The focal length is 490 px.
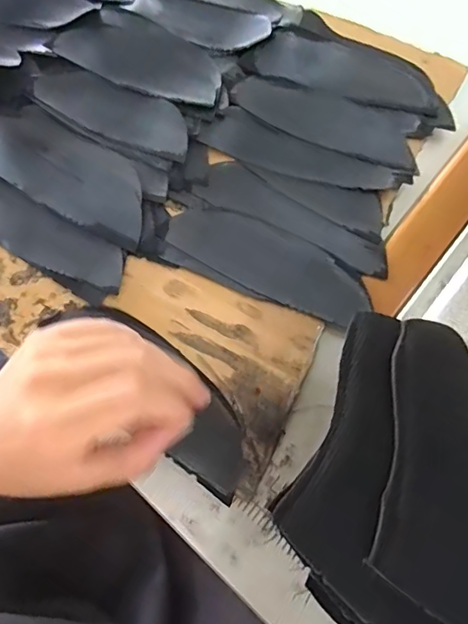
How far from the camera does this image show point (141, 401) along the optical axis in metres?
0.20

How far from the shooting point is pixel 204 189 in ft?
1.07

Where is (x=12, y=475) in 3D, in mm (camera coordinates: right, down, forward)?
(-99, 73, 219)

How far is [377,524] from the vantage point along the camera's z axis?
0.20 meters

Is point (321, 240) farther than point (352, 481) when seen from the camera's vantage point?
Yes

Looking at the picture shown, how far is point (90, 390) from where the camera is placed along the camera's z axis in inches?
7.91

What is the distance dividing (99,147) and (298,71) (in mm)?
158

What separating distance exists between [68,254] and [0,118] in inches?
5.03

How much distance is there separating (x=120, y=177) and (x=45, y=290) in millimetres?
89

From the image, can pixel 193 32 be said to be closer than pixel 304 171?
No

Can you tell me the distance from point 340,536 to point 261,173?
0.738ft

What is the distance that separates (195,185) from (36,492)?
0.674 feet

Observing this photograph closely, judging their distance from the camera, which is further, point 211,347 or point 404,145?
point 404,145

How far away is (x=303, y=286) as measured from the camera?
0.30 metres

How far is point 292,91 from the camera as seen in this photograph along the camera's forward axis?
35.4 cm

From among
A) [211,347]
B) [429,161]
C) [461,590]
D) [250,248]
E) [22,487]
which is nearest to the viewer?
[461,590]

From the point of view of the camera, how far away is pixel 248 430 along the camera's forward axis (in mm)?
266

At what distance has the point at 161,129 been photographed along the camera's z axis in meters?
0.33

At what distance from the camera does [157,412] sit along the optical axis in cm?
21.1

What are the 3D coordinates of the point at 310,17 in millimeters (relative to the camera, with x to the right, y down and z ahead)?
(59, -227, 367)

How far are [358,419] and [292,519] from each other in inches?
1.99

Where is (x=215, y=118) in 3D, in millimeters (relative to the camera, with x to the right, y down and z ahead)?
(-13, -138, 339)

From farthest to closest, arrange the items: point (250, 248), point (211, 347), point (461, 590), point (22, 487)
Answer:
point (250, 248) > point (211, 347) > point (22, 487) > point (461, 590)
